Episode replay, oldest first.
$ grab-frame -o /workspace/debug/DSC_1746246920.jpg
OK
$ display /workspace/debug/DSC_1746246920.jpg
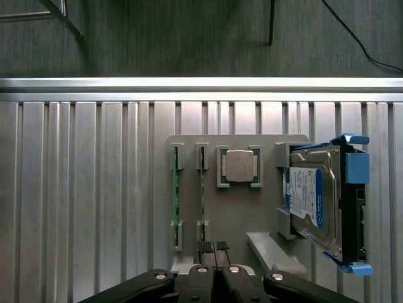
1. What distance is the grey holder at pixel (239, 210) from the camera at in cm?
35.8 centimeters
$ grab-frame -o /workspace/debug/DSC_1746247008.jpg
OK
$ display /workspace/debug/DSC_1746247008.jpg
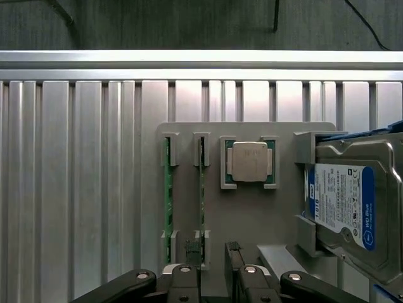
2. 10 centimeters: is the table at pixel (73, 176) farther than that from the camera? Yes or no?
yes
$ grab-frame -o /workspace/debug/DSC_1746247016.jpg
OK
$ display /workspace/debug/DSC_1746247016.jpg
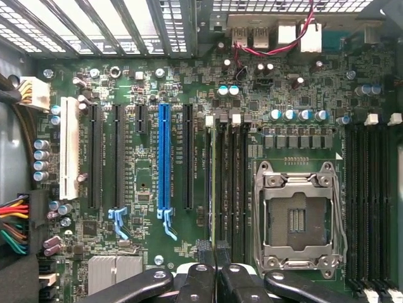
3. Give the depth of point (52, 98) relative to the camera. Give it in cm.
22.2 centimeters
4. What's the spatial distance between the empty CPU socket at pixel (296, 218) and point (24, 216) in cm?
22.4 centimeters
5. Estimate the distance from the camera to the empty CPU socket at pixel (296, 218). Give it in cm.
21.8 centimeters
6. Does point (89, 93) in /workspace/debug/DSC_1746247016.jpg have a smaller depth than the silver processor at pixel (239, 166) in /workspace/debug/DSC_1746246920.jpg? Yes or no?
yes
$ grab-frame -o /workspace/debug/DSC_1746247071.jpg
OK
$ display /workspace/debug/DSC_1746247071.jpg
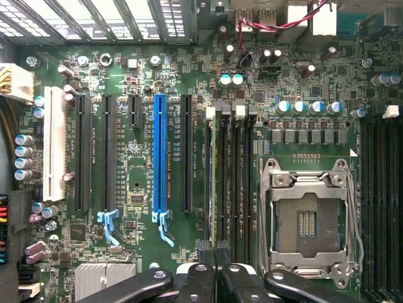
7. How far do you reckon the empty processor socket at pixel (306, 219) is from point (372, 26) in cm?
16.0 centimeters
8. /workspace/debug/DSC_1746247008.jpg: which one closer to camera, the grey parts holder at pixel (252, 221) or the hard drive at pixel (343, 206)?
the hard drive
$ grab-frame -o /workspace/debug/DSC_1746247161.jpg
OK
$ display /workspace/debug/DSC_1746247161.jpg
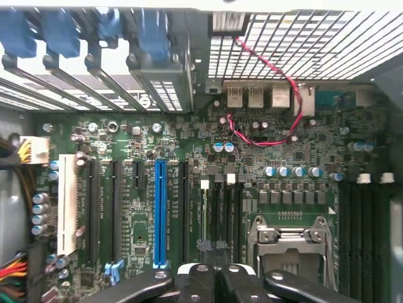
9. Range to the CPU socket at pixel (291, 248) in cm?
22.1 centimeters
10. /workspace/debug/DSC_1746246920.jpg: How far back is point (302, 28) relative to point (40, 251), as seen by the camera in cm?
89.4 centimeters
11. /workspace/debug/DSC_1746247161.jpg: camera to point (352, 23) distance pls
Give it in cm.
11.3 centimeters
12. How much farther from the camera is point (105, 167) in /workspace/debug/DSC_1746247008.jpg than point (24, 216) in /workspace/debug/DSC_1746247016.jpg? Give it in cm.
10.1 centimeters
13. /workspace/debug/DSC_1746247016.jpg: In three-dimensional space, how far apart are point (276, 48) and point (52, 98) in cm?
19.9 centimeters
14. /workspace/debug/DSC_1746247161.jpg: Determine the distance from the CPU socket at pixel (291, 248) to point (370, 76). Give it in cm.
15.3 centimeters
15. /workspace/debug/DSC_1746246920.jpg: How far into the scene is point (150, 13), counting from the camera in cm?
124.2 centimeters
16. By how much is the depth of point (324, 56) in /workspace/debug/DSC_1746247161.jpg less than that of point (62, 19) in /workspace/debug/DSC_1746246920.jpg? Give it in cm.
92.8 centimeters
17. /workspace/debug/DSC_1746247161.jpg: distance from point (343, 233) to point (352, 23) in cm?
18.3 centimeters
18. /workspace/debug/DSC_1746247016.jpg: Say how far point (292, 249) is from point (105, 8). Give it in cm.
23.0 centimeters
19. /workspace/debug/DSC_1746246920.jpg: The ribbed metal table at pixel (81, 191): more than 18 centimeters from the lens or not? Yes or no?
yes
